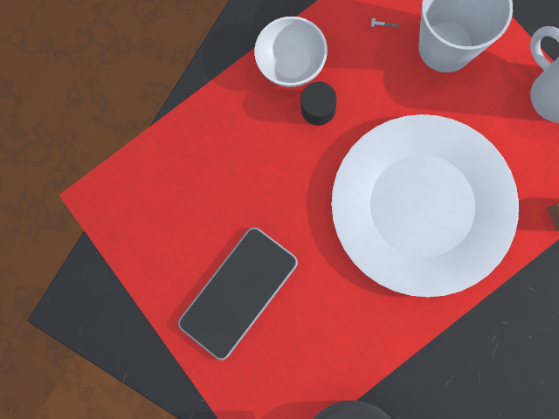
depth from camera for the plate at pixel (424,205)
65.2 centimetres
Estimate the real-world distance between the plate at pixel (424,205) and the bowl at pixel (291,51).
24.0 centimetres
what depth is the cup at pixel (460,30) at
68.0 centimetres
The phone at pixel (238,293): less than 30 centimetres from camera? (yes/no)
No
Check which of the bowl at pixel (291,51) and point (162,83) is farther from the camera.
Point (162,83)
